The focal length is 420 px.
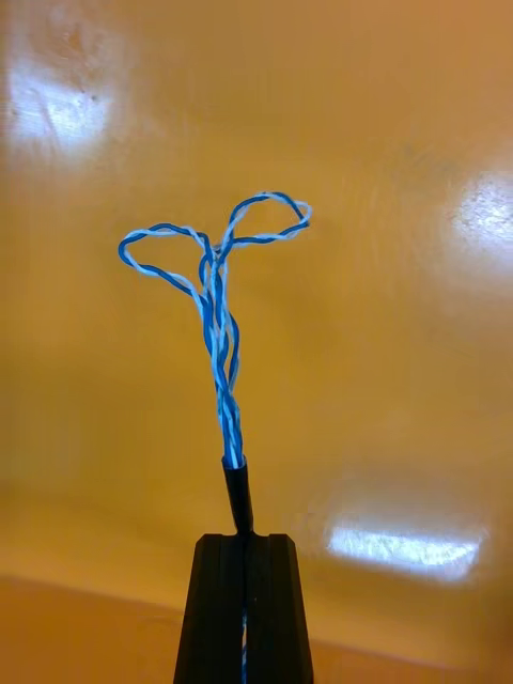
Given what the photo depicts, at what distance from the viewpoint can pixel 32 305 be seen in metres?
0.146

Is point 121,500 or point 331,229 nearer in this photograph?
point 331,229

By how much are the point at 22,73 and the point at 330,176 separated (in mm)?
98

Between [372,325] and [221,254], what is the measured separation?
5.7cm

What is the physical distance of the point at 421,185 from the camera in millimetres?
133

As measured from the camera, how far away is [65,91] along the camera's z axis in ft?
0.416

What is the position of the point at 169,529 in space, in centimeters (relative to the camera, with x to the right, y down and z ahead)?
(-3.2, 7.8, 17.4)

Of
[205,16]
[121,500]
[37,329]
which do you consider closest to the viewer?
[205,16]

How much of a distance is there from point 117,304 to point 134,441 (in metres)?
0.054

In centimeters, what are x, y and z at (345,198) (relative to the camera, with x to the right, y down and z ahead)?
(3.1, -4.6, 13.5)

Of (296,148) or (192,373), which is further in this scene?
(192,373)

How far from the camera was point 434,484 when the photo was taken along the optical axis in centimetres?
16.6

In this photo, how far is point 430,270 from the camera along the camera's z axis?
141 millimetres

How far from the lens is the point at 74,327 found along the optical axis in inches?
5.85

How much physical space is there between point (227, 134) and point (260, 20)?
32 mm

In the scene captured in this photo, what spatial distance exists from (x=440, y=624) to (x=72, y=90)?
25.6 centimetres

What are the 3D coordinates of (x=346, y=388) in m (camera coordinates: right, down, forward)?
(0.036, 0.017, 0.154)

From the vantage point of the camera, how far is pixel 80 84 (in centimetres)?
12.6

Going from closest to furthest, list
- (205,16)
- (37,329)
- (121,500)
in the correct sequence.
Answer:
(205,16), (37,329), (121,500)

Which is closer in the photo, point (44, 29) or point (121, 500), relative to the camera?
point (44, 29)

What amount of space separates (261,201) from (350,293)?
43 millimetres

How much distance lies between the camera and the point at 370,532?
17.3cm

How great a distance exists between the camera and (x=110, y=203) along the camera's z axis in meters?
0.136
